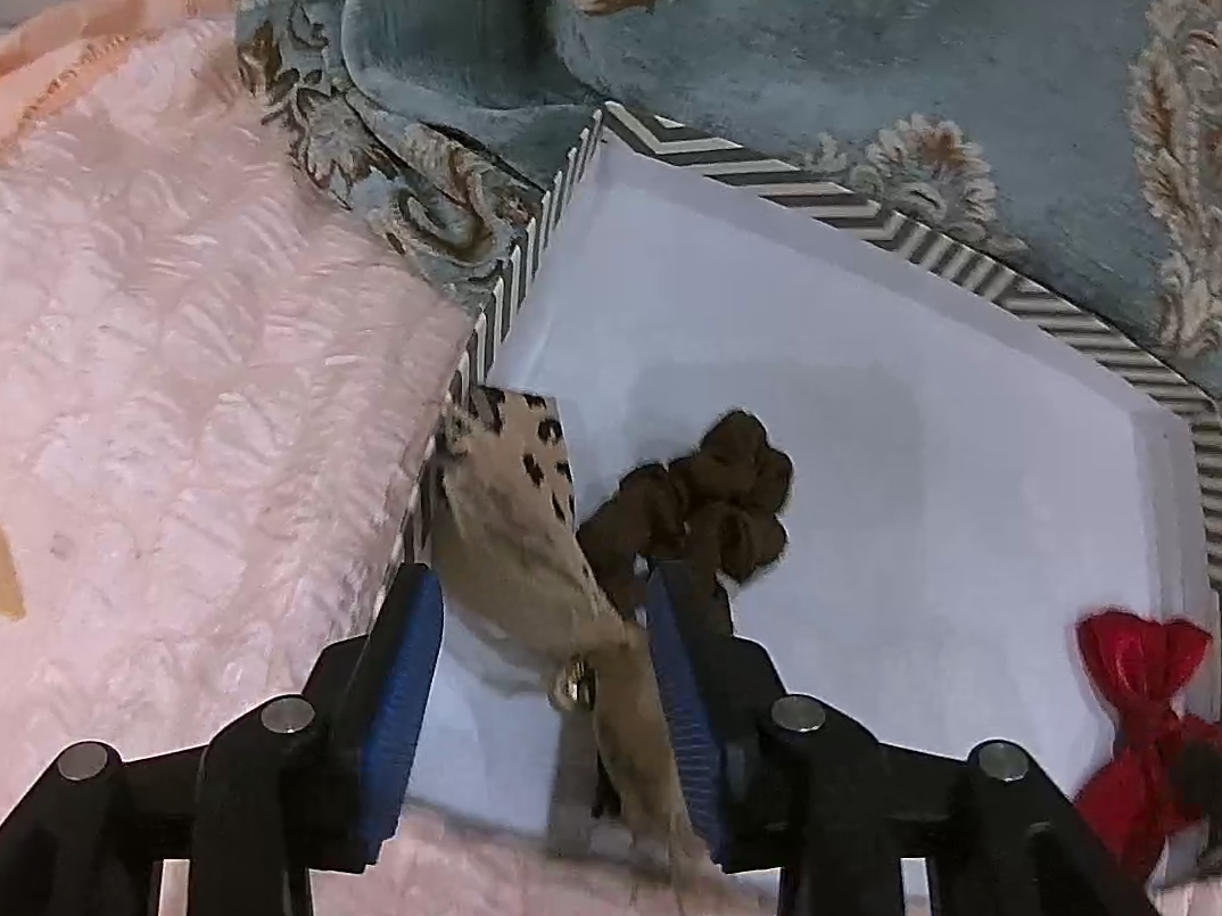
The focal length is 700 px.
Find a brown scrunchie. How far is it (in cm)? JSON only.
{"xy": [707, 509], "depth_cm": 17.8}
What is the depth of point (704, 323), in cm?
22.9
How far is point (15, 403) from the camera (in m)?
0.181
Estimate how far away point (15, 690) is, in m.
0.141
